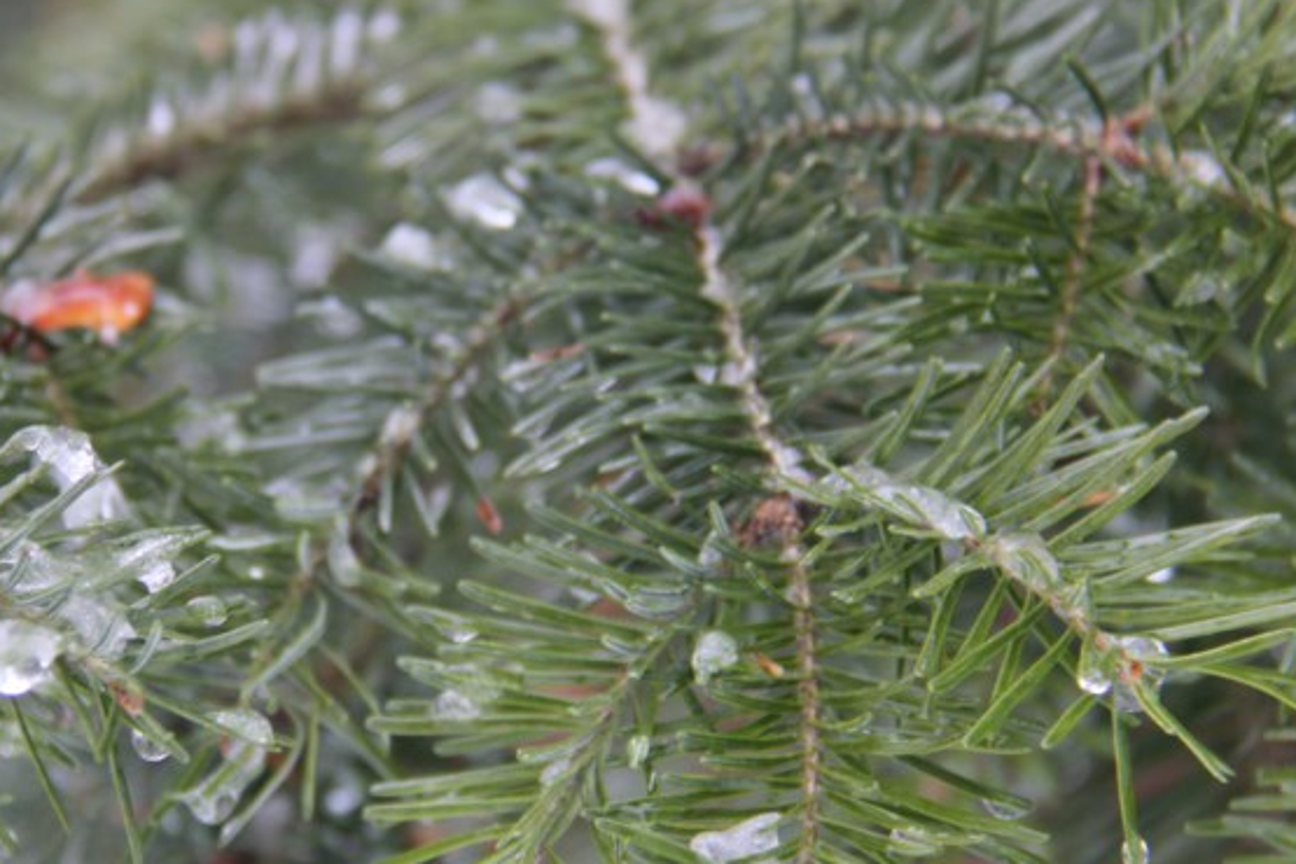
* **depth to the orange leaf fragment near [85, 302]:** 22.6 centimeters.
